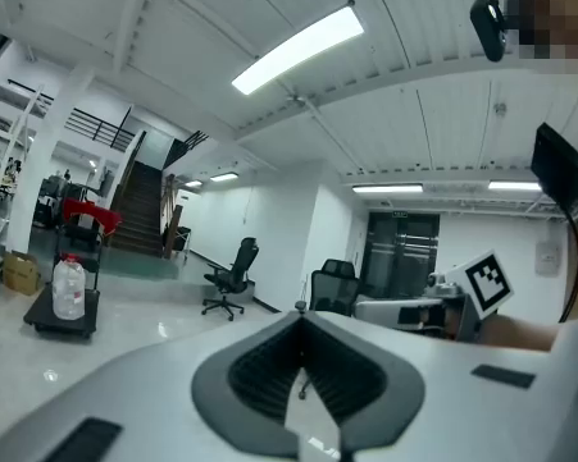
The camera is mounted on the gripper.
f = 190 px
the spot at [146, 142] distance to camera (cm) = 710.5
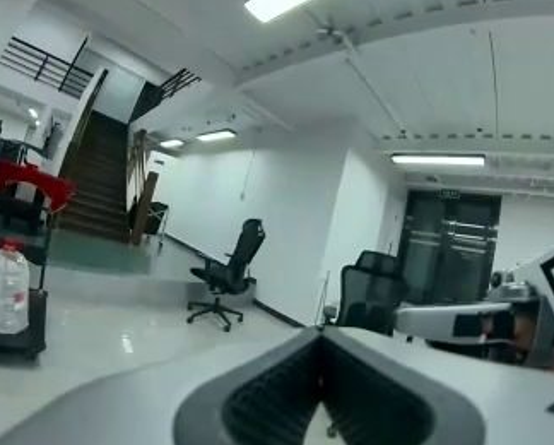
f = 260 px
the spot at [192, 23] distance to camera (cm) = 214.0
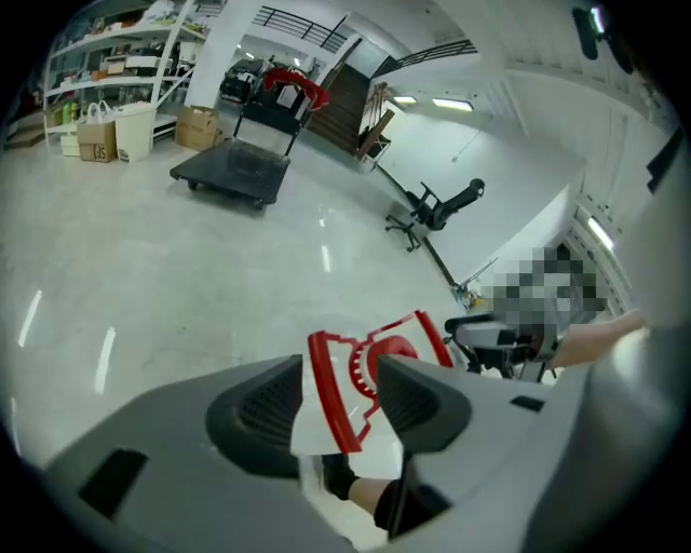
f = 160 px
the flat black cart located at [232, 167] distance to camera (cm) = 77.7
